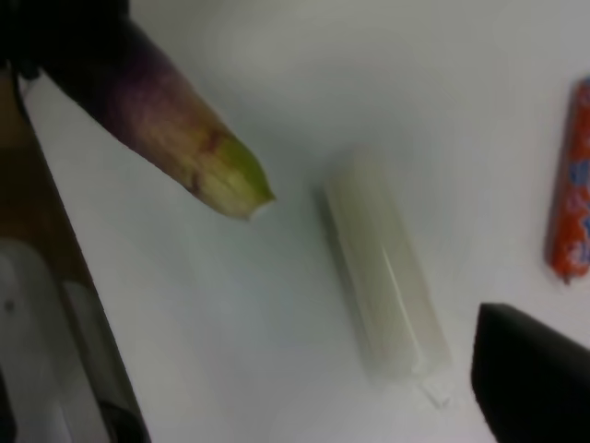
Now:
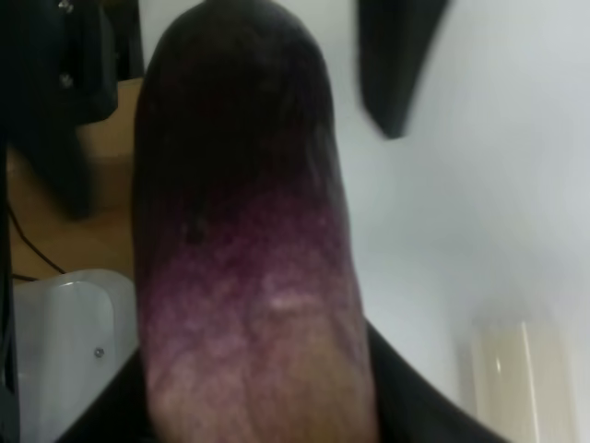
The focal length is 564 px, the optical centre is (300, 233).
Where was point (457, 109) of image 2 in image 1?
[304, 25]
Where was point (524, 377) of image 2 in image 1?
[389, 207]
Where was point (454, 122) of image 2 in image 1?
[303, 36]
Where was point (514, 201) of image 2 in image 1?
[360, 86]
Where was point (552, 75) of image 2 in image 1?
out of view
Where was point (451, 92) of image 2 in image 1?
[296, 14]
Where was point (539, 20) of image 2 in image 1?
out of view
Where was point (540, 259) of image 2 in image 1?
[386, 124]
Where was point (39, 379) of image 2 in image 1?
out of view
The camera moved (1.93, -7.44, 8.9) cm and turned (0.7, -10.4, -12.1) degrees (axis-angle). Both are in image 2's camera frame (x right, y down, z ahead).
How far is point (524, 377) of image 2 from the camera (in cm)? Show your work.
Match in image 1: (389, 207)
Lens distortion: small
With the camera's turn undone = (389, 207) rotated by (-0.7, 10.4, 12.1) degrees = (500, 244)
Parallax in y = 244 - 377 = -133 px
Pixels from centre = 244 - 233 = 11 px
Depth = (focal length * move down - pixels from centre * move ahead) / parallax = (564 * (-7.44) - 11 * 8.9) / (-133) = (-4196.16 - 97.9) / (-133) = -4294.06 / (-133) = 32.3 cm
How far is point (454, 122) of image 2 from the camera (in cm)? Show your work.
Match in image 1: (303, 36)
Lens distortion: small
With the camera's turn undone = (303, 36) rotated by (-0.7, 10.4, 12.1) degrees = (447, 55)
Parallax in y = 55 - 122 = -67 px
Pixels from centre = 55 - 233 = -178 px
Depth = (focal length * move down - pixels from centre * move ahead) / parallax = (564 * (-7.44) - (-178) * 8.9) / (-67) = (-4196.16 - (-1584.2)) / (-67) = -2611.96 / (-67) = 39.0 cm
